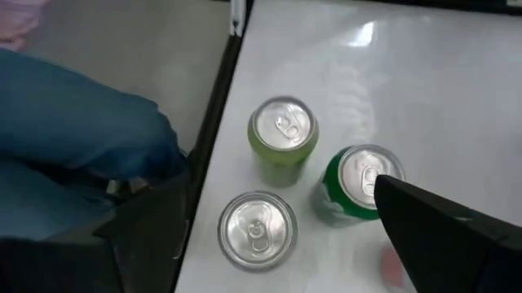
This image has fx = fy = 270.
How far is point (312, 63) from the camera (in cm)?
40.9
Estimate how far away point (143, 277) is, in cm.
6.9
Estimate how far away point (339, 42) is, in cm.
42.1
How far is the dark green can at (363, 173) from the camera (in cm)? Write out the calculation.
Real span ≈ 6.5 cm
Opposite edges: (340, 213), (380, 147)
Span in pixels = √((380 - 340)² + (213 - 147)²) = 77 px
Depth = focal length × real span / span in pixels = 270 × 6.5 / 77 = 22.8 cm
